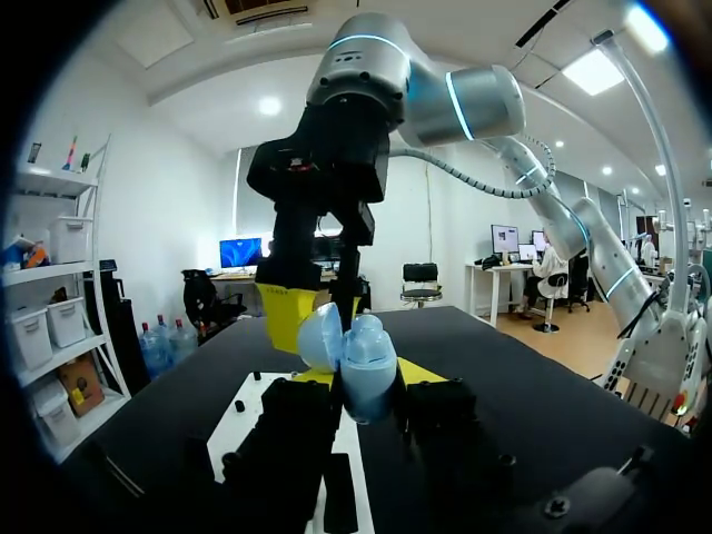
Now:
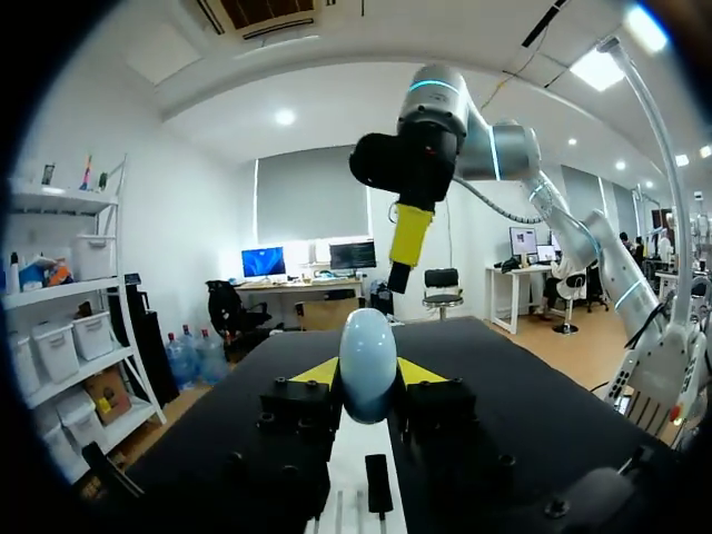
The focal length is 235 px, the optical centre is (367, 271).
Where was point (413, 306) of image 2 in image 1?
[390, 300]
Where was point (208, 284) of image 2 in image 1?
[184, 273]
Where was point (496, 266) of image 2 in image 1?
[477, 263]
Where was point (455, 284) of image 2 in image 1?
[434, 279]
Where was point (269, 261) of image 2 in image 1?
[247, 252]
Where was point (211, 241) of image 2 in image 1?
[190, 230]
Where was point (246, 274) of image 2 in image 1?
[223, 265]
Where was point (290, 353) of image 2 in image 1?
[256, 337]
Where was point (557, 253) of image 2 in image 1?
[539, 253]
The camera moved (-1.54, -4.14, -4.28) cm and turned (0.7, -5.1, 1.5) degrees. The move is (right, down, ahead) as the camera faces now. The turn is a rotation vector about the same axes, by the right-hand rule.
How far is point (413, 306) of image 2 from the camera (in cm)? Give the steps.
Match in image 1: (390, 300)
Lens distortion: small
Corrected for the turn = (390, 300) rotated by (-0.7, 5.1, -1.5) degrees = (412, 302)
Shift in y = 302 - 306 = -4 px, too small to triangulate
Estimated depth ≈ 291.8 cm
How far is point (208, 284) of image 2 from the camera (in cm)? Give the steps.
Match in image 1: (184, 273)
Lens distortion: too large to triangulate
Estimated depth ≈ 187.5 cm
